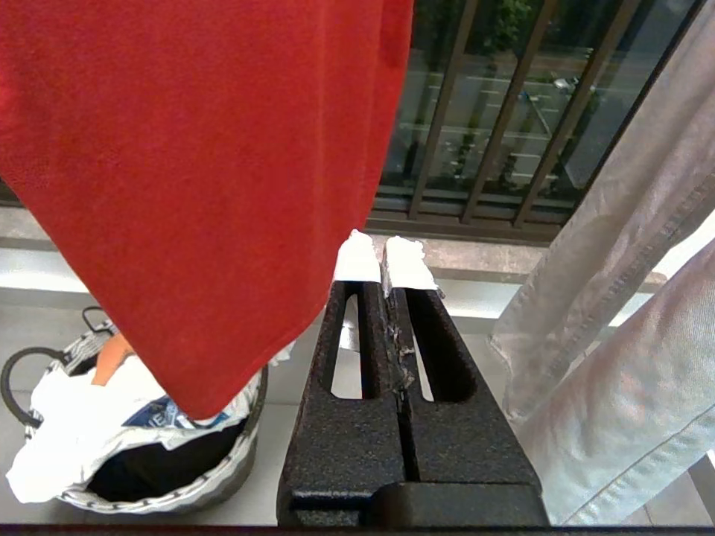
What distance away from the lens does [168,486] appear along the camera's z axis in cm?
72.5

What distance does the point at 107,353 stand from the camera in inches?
30.02

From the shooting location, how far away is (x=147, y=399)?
2.324ft

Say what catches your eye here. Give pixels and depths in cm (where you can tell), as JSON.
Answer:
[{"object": "crumpled white T-shirt", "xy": [82, 417]}, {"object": "round woven laundry basket", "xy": [186, 488], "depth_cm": 69.6}]

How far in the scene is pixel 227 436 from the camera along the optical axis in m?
0.74
